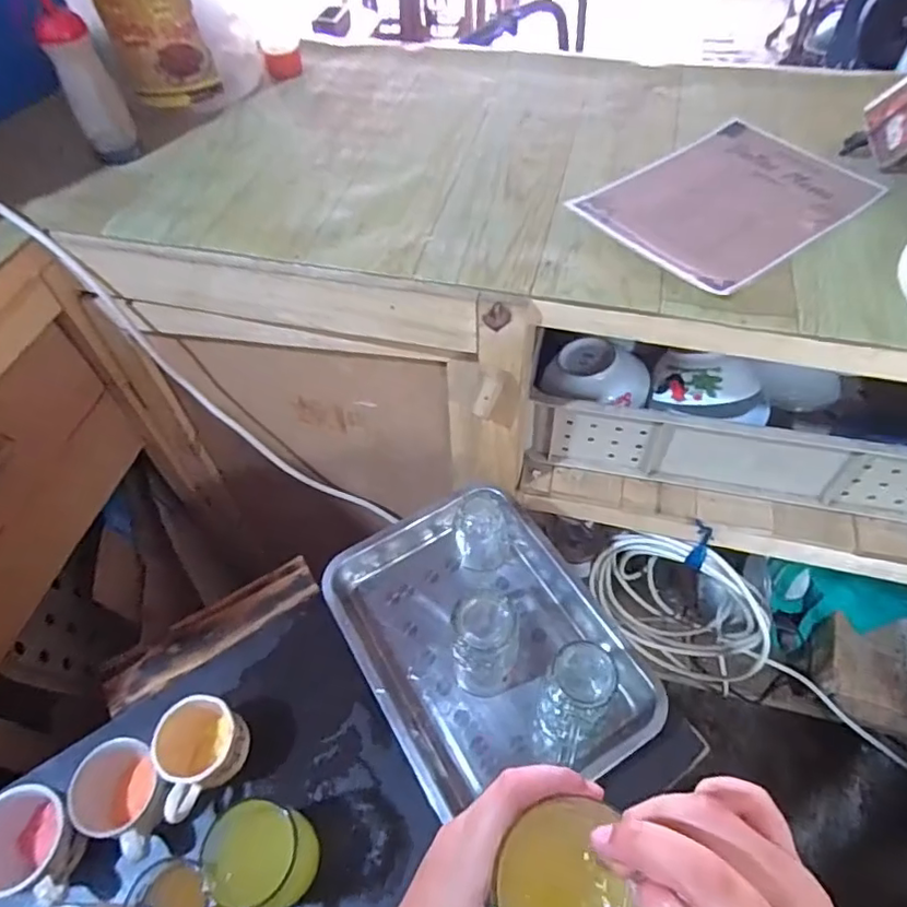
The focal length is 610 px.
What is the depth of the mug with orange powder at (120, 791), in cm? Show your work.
Endpoints: (126, 737), (126, 860)
Actual size ~ 12.0 cm
Size in the image = 860 - 737 = 123 px
Distance = focal length * actual size / size in the image = 610 * 12.0 / 123 = 59.5 cm
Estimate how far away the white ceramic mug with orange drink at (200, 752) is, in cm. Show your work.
Endpoints: (162, 814), (251, 737)
Actual size ~ 11.6 cm
Size in the image = sqrt((251 - 162)**2 + (814 - 737)**2) = 118 px
Distance = focal length * actual size / size in the image = 610 * 11.6 / 118 = 60.0 cm
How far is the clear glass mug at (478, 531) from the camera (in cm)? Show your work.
Endpoints: (481, 491), (481, 573)
Actual size ~ 9.7 cm
Size in the image = 573 - 491 = 82 px
Distance = focal length * actual size / size in the image = 610 * 9.7 / 82 = 72.2 cm
